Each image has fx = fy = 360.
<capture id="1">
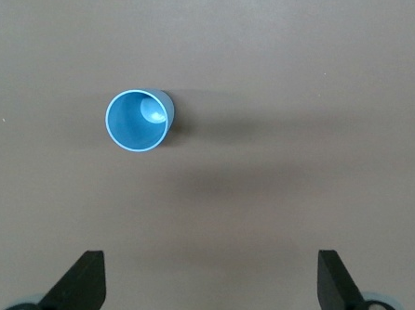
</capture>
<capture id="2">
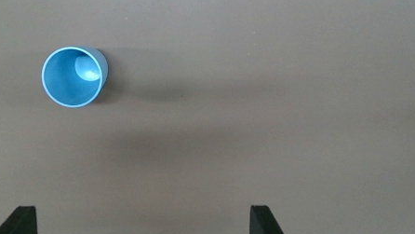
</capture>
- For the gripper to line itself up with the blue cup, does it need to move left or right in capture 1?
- Left.
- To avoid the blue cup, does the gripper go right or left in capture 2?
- Right.
